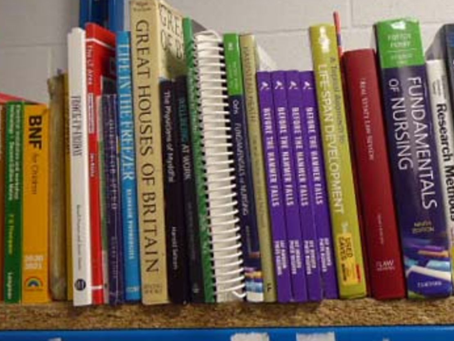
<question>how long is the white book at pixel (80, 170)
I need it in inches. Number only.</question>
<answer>10.8</answer>
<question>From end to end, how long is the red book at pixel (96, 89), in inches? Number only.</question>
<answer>11.1</answer>
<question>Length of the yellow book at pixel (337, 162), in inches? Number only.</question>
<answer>10.6</answer>
